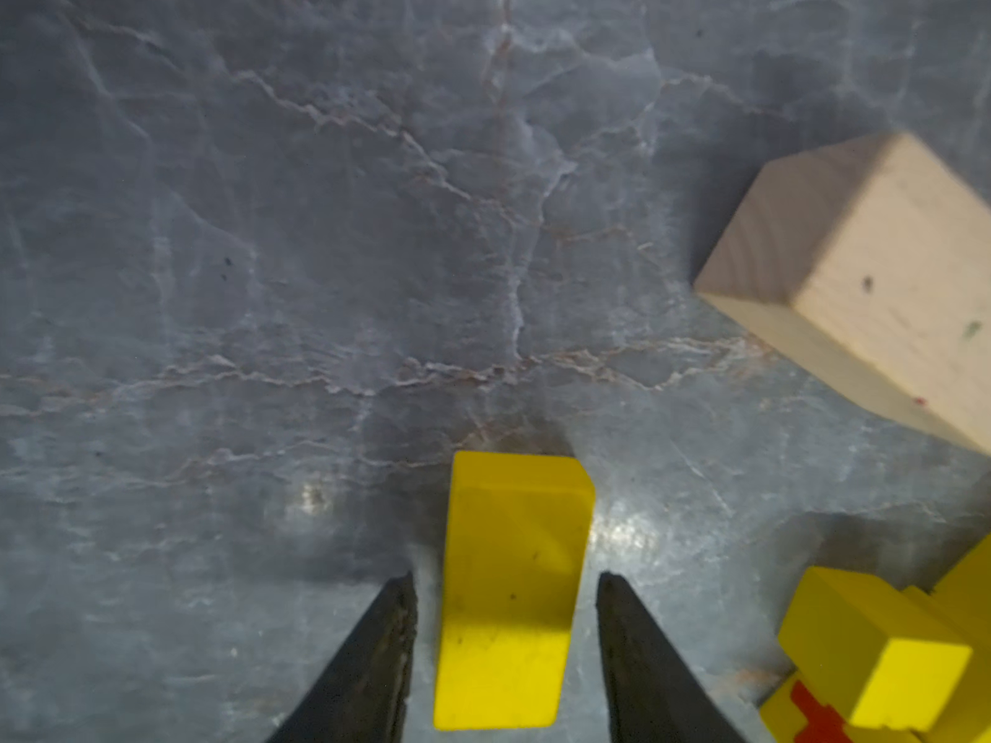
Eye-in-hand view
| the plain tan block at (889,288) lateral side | Right |
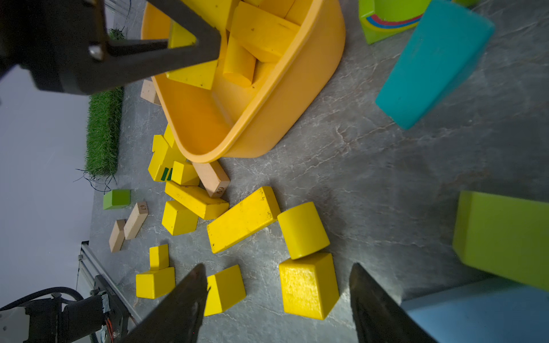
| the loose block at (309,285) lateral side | Right |
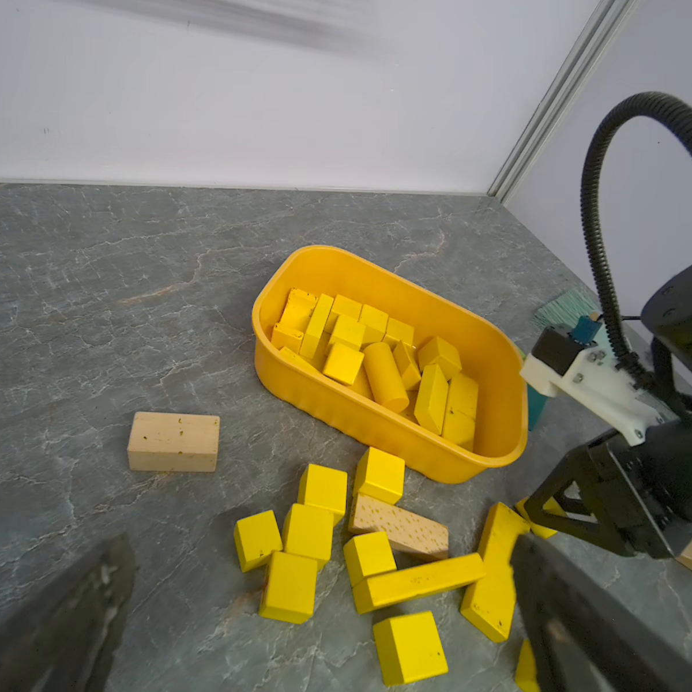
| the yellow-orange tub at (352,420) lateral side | Right |
